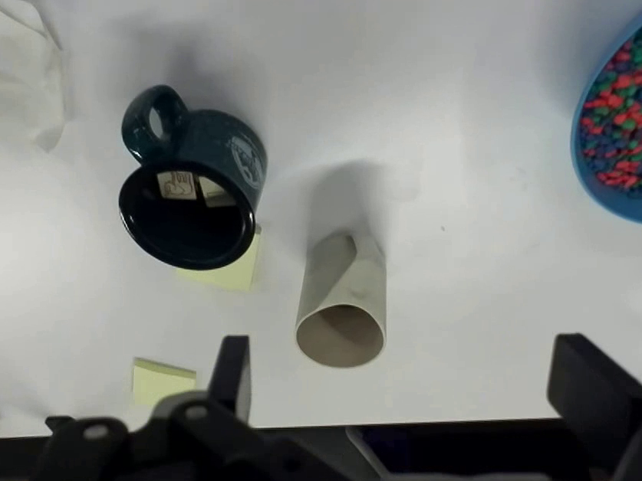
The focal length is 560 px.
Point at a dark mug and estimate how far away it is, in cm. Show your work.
Position in the image: (190, 194)
Edge pixels: (171, 264), (201, 110)
Size in pixels = √((201 - 171)² + (264 - 110)²) = 157 px
True size ≈ 12.3 cm
Depth = focal length · true size / size in pixels = 560 · 12.3 / 157 = 43.9 cm
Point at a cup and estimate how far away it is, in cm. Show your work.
Position in the image: (340, 328)
Edge pixels: (340, 231), (340, 367)
Size in pixels = 367 - 231 = 136 px
True size ≈ 12.5 cm
Depth = focal length · true size / size in pixels = 560 · 12.5 / 136 = 51.5 cm
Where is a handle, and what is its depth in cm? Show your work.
Position in the image: (156, 113)
Edge pixels: (134, 99), (176, 149)
Size in pixels = √((176 - 134)² + (149 - 99)²) = 65 px
True size ≈ 4.5 cm
Depth = focal length · true size / size in pixels = 560 · 4.5 / 65 = 38.8 cm
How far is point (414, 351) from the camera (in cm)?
63.2
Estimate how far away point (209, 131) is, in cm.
42.4
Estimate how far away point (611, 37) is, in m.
0.389
